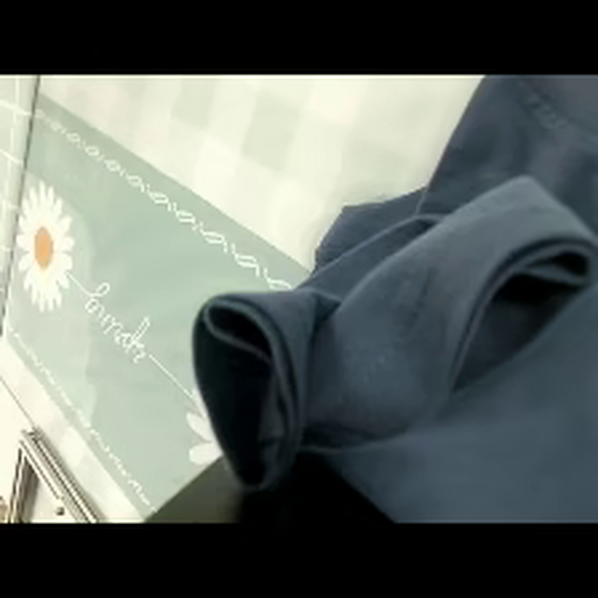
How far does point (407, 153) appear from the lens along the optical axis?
0.981 ft

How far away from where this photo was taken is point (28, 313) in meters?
0.66

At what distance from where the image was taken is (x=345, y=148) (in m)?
0.33

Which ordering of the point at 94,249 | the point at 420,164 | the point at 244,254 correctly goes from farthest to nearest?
the point at 94,249
the point at 244,254
the point at 420,164

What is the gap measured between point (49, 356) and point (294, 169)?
37.9 cm

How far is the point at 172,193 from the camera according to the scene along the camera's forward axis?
17.53 inches

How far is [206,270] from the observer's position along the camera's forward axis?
425 mm

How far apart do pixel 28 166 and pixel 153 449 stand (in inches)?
12.87

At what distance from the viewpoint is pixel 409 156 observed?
0.977 ft

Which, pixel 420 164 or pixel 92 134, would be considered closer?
pixel 420 164

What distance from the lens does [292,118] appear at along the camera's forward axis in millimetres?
352

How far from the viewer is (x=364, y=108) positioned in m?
0.32

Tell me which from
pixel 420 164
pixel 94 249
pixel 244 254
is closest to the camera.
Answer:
pixel 420 164

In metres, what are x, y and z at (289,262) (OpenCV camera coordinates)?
(0.018, -0.041, 0.365)

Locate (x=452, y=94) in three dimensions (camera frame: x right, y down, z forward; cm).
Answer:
(8.8, -10.8, 27.9)

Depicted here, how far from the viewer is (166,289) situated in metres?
0.46

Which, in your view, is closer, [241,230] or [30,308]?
[241,230]

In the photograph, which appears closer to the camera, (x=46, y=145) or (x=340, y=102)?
(x=340, y=102)

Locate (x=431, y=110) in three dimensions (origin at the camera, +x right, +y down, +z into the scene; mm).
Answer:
(80, -104, 288)

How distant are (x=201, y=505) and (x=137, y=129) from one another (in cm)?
39.2

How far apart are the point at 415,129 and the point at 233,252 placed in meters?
0.15

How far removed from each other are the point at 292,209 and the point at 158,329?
0.548 ft

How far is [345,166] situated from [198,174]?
0.13 meters
